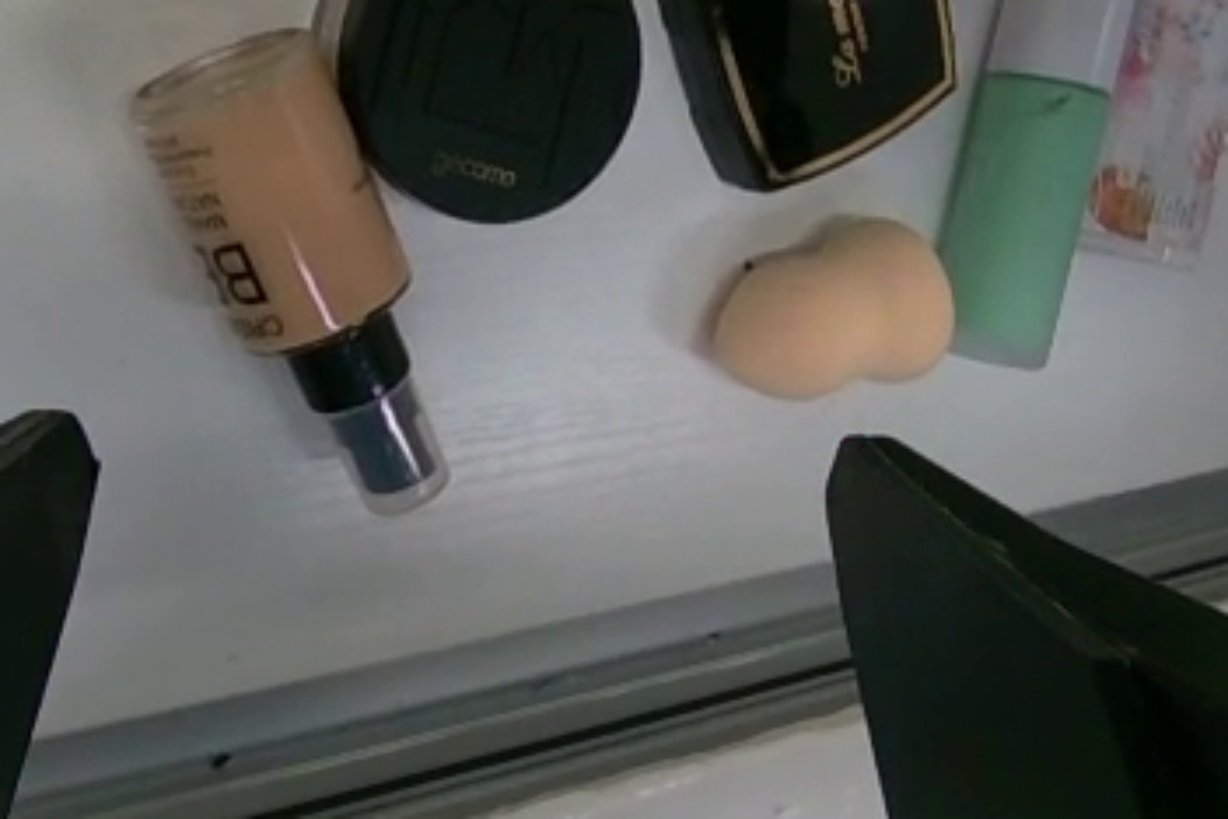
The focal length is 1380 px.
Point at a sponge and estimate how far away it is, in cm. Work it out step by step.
Position in the image: (830, 309)
Edge pixels: (701, 331), (948, 285)
Size in pixels = sqrt((948 - 701)**2 + (331 - 285)**2) = 251 px
True size ~ 5.8 cm
Depth = focal length * true size / size in pixels = 1380 * 5.8 / 251 = 31.9 cm
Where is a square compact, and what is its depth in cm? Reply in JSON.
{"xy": [806, 15], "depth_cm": 30.5}
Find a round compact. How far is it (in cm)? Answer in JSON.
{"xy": [491, 75], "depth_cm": 26.3}
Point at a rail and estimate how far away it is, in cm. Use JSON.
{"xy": [788, 638], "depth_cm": 37.0}
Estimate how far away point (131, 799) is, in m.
0.304
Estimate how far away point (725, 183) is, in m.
0.326
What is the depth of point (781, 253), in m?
0.336
